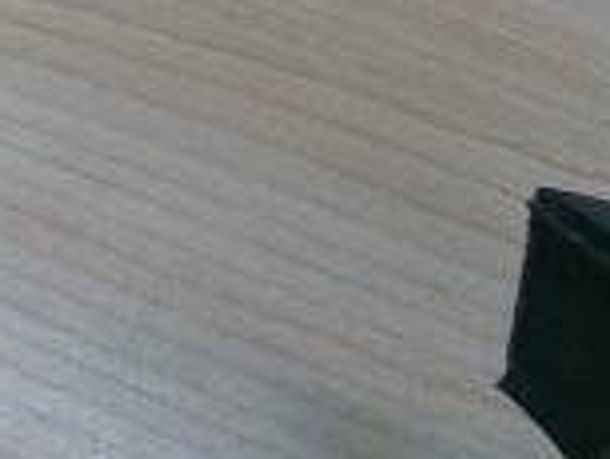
Pixel [189, 261] to pixel [205, 121], how far (cm)? Just the number.
=> 2.9
Say the depth of pixel [81, 453]. Report lengths in cm. Just the number.
=> 12.7
How much distance separates the camera from pixel [233, 125] (cm)? Just the number.
=> 15.9
